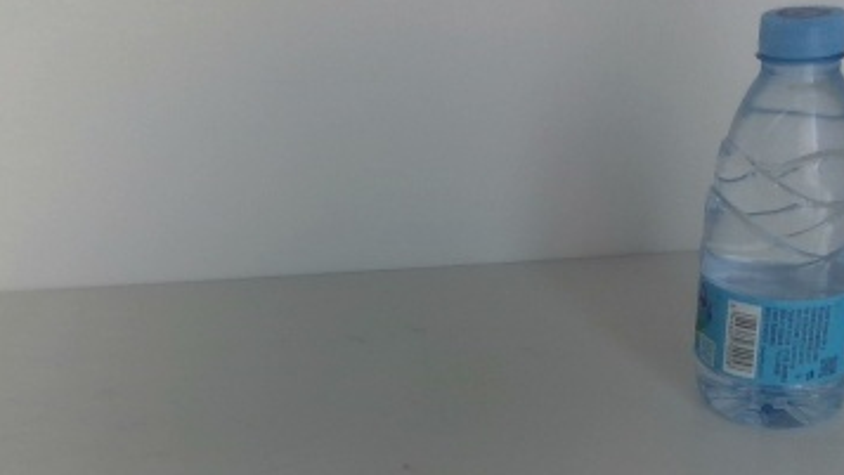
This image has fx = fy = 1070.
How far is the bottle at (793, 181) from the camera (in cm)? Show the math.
True size ≈ 16.5 cm
Opposite edges: (766, 427), (813, 8)
Apparent size = √((813 − 766)² + (427 − 8)²) = 422 px
Distance = focal length × true size / apparent size = 1070 × 16.5 / 422 = 41.8 cm
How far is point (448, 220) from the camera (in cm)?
63.1
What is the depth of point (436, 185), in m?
0.620
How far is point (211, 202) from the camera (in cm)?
62.8
